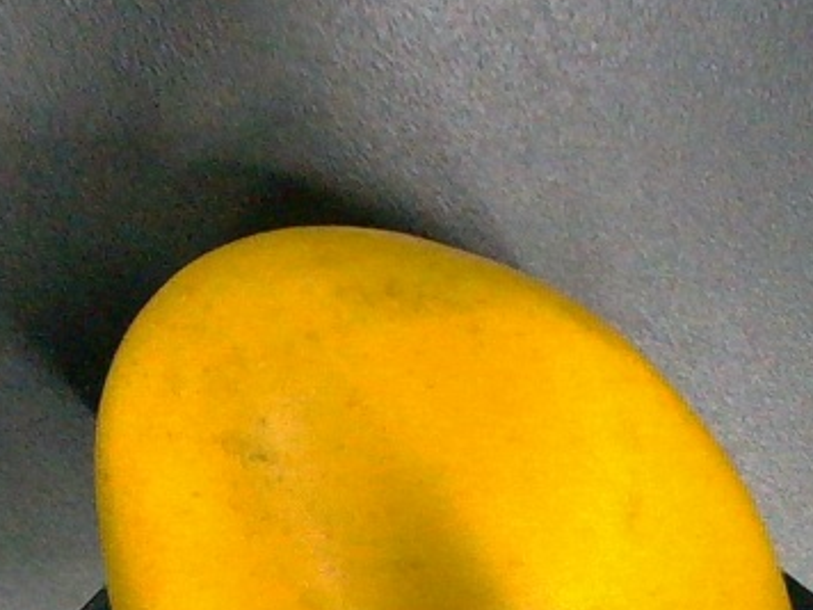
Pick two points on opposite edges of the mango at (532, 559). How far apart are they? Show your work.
Real span ≈ 5.5 cm
Opposite edges: (106, 559), (775, 559)
Apparent span = 775 - 106 = 669 px
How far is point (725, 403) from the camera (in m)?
0.111
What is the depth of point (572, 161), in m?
0.095
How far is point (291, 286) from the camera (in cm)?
7.2
